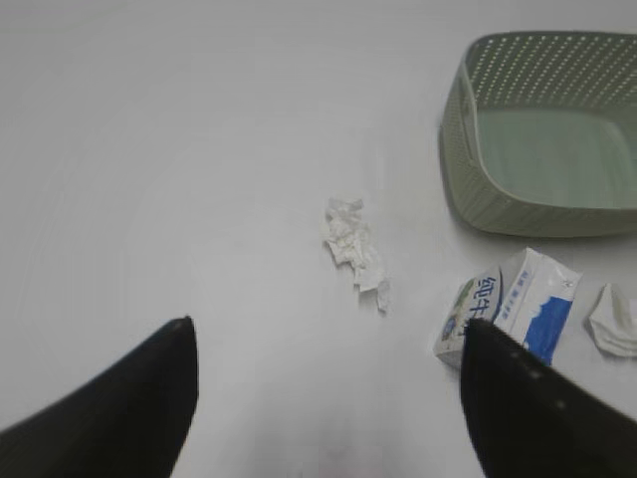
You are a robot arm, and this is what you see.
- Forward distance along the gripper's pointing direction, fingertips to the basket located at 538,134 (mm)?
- 359 mm
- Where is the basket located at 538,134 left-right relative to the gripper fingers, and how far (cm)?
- right by 19.9 cm
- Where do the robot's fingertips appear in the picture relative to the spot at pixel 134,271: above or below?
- below
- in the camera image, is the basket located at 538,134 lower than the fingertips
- no
